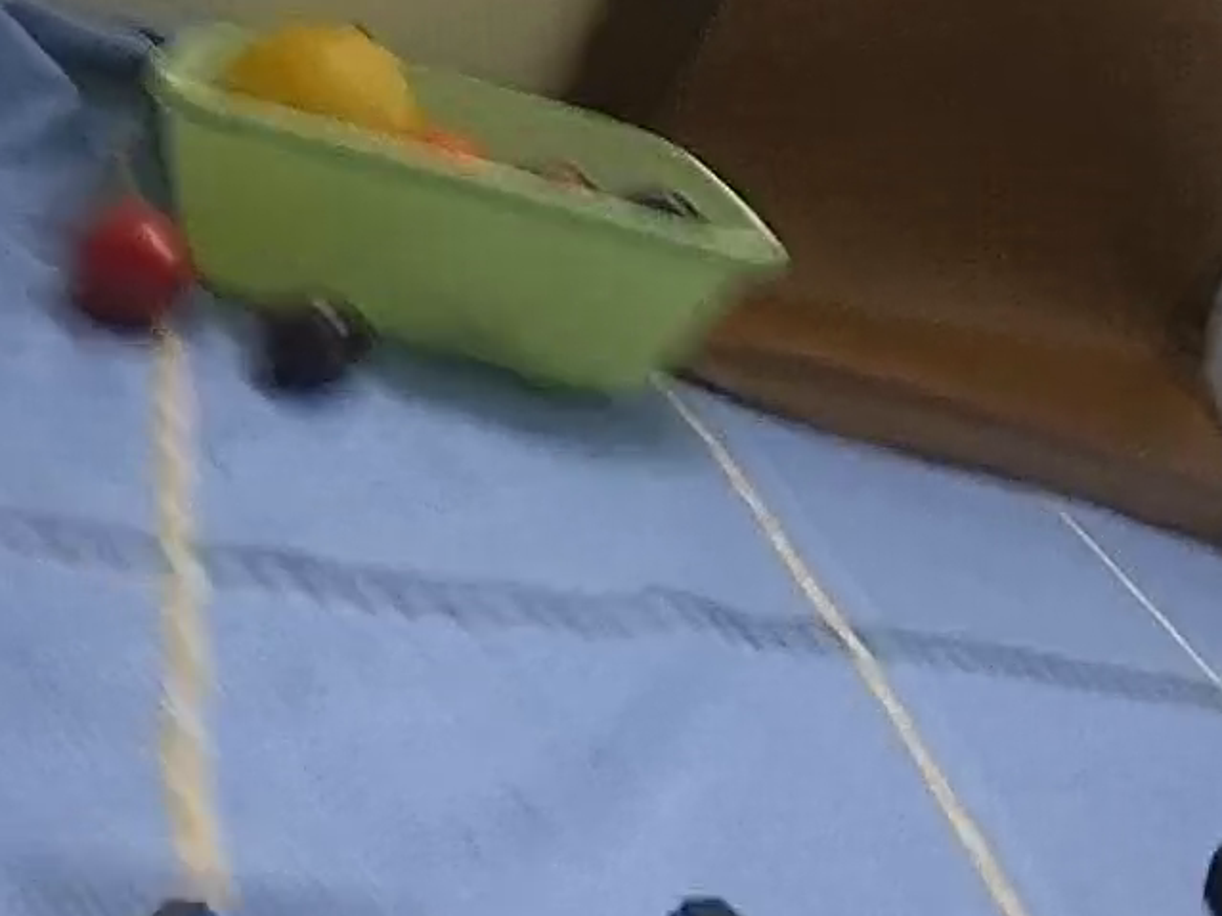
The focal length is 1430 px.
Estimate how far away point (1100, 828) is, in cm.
28.9
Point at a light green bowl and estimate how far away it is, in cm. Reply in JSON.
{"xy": [561, 285], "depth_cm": 35.8}
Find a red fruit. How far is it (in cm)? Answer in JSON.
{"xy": [125, 276], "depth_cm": 31.5}
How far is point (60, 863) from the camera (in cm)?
18.2
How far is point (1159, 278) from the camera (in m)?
0.619
